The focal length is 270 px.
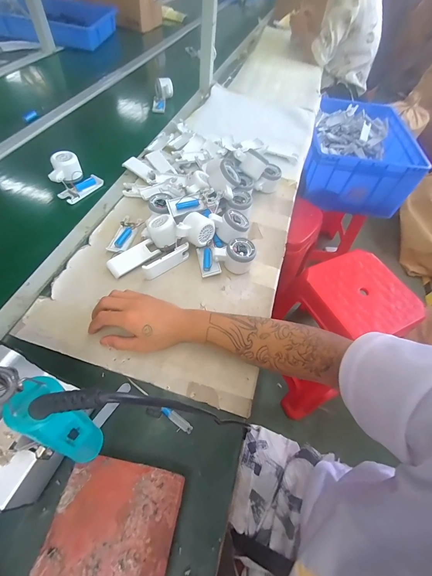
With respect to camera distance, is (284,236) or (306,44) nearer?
(284,236)

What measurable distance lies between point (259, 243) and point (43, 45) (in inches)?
51.66

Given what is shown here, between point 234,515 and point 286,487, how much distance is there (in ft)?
0.378

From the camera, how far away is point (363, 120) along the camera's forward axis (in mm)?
1217

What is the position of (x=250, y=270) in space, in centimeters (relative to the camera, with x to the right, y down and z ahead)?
(7.3, -3.7, 56.1)

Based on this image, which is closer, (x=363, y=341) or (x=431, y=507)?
(x=431, y=507)

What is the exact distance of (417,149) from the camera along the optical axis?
1040mm

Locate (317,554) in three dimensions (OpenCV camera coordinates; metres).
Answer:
(0.128, 0.336, 0.334)

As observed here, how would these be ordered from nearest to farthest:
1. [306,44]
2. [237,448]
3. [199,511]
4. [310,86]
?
[199,511], [237,448], [310,86], [306,44]

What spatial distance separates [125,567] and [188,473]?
0.347 feet

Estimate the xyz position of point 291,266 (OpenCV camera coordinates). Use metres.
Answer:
(0.282, -0.081, 0.986)

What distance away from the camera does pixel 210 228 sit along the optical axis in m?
0.522

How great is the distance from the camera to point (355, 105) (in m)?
1.256

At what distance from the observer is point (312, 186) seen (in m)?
1.046

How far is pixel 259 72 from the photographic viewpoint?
3.894 ft

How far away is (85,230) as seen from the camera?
0.568 metres

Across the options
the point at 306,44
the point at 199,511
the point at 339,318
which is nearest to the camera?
the point at 199,511

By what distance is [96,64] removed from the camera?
1.206 m

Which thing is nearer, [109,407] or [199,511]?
[199,511]

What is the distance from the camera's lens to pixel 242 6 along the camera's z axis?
2027 mm

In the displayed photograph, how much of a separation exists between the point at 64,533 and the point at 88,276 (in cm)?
37.0

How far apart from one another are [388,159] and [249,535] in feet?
4.590

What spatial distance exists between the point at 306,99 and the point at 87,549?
1.395 m
